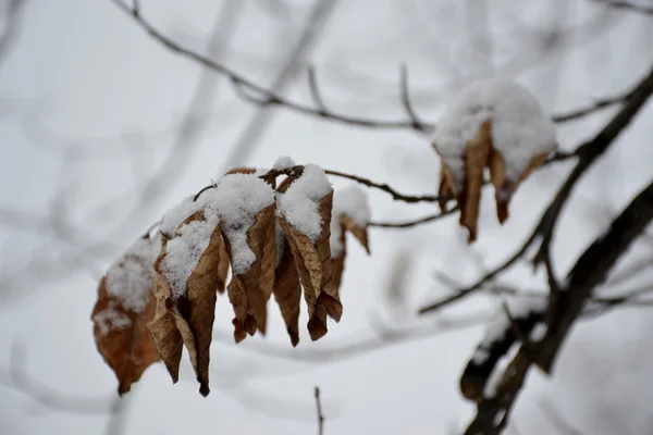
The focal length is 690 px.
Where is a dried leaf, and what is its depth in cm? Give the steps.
Position in the image: (192, 305)
Edges: (198, 211), (200, 392)
Apparent size = sqrt((200 - 198)**2 + (392 - 211)**2) = 181 px
Physical size ~ 7.7 cm
Depth = focal length * physical size / apparent size = 690 * 7.7 / 181 = 29.4 cm
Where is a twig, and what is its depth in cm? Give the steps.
Position in the image: (413, 222)
Edges: (368, 225), (457, 210)
Apparent size = sqrt((457 - 368)**2 + (225 - 210)**2) = 90 px
Physical size ~ 5.6 cm
Depth = focal length * physical size / apparent size = 690 * 5.6 / 90 = 42.9 cm
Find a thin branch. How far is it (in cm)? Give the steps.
Position in the image: (386, 188)
Edges: (324, 170), (450, 198)
Apparent size = sqrt((450 - 324)**2 + (198 - 170)**2) = 129 px
Physical size ~ 7.5 cm
Depth = focal length * physical size / apparent size = 690 * 7.5 / 129 = 40.1 cm
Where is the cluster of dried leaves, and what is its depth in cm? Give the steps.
Position in the image: (244, 290)
Edges: (98, 349), (366, 227)
Apparent size = sqrt((366 - 98)**2 + (349 - 227)**2) = 294 px
Physical size ~ 13.1 cm
Depth = focal length * physical size / apparent size = 690 * 13.1 / 294 = 30.7 cm
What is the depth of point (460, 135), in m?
0.378
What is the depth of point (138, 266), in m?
0.374
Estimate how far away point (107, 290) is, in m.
0.367
